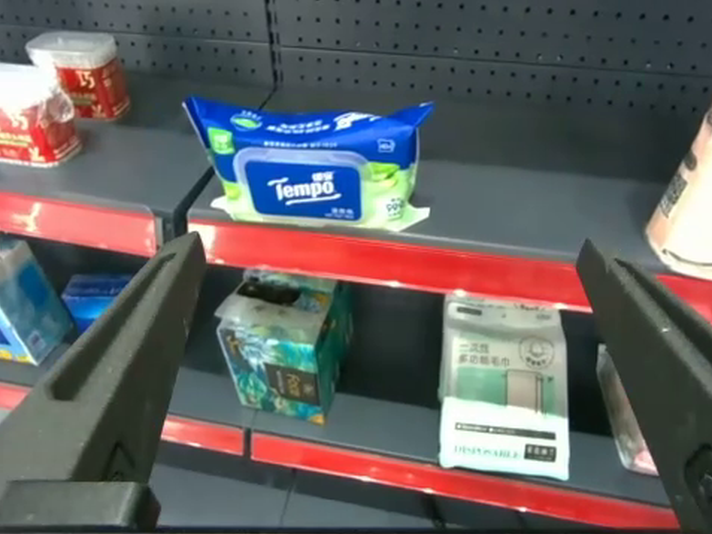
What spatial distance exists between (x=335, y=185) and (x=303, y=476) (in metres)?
0.828

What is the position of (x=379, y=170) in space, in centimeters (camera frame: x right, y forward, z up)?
(1.9, 38.5, 7.4)

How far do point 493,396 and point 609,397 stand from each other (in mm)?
205

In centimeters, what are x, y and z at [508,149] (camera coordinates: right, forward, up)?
(16.6, 53.9, 12.7)

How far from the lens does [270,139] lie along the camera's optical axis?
0.384m

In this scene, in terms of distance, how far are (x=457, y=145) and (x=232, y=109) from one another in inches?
9.95

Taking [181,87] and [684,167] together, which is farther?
[181,87]

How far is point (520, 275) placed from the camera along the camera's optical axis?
410mm

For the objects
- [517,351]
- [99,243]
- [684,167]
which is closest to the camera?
[684,167]

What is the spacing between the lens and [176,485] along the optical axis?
1.018m

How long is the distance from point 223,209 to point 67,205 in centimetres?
14.7

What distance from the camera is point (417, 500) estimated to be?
996mm

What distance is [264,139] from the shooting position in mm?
384

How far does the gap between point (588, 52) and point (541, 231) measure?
0.268 m

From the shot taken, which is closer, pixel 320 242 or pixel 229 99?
pixel 320 242

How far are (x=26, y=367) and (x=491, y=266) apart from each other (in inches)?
29.32

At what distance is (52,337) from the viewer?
2.584 ft

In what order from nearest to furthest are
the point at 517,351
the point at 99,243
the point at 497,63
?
the point at 99,243 < the point at 497,63 < the point at 517,351

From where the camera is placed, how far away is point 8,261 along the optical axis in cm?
69.8

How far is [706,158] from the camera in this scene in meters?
0.350

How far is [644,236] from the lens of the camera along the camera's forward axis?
43.1cm

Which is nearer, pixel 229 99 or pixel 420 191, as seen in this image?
pixel 420 191

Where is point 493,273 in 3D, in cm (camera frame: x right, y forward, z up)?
(11.5, 41.3, -0.6)
